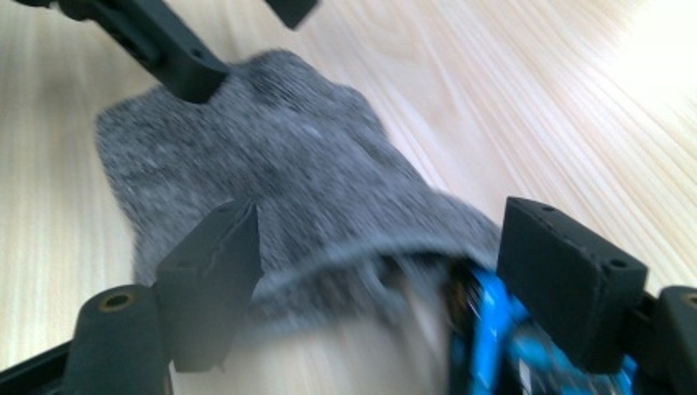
[request] camera to the car at pixel column 492, row 346 distance pls
A rough figure will do.
[reply] 127 mm
[request] Pixel column 207, row 203 and pixel column 401, row 129: which of them is farther from the lens?
[reply] pixel column 401, row 129
[request] Check whether pixel column 526, row 203 lies at a greater depth than pixel column 586, row 208. Return a boolean.
[reply] false
[request] Which is closer: pixel column 237, row 91, pixel column 543, row 288?
[reply] pixel column 543, row 288
[request] Work out how far pixel column 207, row 203 is from the car at pixel column 492, row 346. A rough figure will do.
[reply] 136 mm
[request] What's the depth of pixel column 48, row 237 in this frame? A rough figure will do.
[reply] 168 mm
